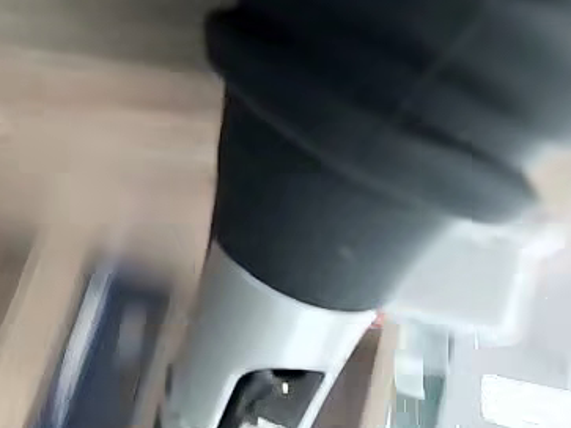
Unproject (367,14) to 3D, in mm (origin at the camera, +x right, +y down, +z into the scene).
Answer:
(13, -33, 85)

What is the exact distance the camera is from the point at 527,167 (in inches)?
3.55

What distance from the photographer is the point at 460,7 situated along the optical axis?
10.2 cm

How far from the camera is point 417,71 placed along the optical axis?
101 millimetres

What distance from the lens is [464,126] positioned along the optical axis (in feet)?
0.315

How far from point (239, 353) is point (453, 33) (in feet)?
0.267

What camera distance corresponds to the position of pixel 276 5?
8.0cm

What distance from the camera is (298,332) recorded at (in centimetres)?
11.6

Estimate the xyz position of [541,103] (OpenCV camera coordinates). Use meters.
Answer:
(0.042, -0.018, 0.088)

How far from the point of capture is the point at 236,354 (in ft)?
0.377

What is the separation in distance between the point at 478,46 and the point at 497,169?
3.1 cm

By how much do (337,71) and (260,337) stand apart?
0.062 m

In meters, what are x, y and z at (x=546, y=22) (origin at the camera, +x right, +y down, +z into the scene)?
(0.047, -0.034, 0.096)

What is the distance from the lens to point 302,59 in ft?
0.263

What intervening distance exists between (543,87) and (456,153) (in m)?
0.016

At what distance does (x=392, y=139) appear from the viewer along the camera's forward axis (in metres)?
0.104
